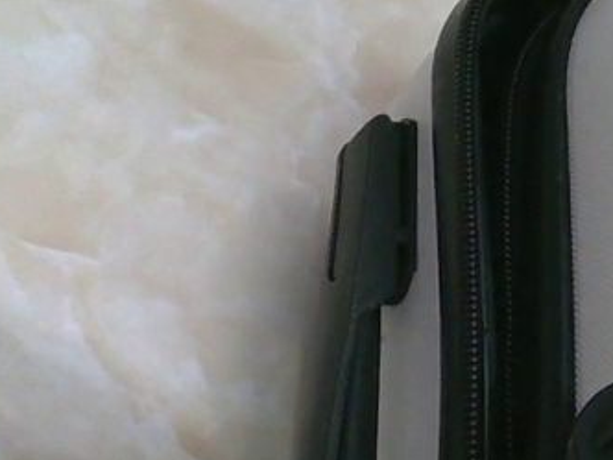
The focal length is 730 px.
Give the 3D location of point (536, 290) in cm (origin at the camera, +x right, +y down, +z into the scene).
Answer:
(4.7, 1.3, 14.9)

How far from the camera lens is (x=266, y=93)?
0.272m

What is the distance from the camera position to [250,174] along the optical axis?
259 mm

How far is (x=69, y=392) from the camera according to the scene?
0.212m

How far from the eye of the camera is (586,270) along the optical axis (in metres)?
0.144

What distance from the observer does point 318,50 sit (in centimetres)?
28.6

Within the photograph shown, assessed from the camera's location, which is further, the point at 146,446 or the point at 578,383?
the point at 146,446

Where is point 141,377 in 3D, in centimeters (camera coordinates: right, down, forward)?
(-5.1, 4.6, 22.2)

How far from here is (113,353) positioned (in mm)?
221

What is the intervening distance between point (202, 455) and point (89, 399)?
0.039 m

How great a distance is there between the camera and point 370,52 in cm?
29.6

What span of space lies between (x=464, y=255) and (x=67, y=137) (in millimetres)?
145

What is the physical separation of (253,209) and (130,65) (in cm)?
6.5

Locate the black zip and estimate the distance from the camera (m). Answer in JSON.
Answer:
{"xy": [501, 311], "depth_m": 0.148}

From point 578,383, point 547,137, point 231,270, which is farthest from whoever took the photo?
point 231,270

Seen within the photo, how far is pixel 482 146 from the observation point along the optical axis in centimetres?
16.3

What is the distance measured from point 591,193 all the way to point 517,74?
4.2 centimetres

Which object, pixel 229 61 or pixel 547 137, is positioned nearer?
pixel 547 137
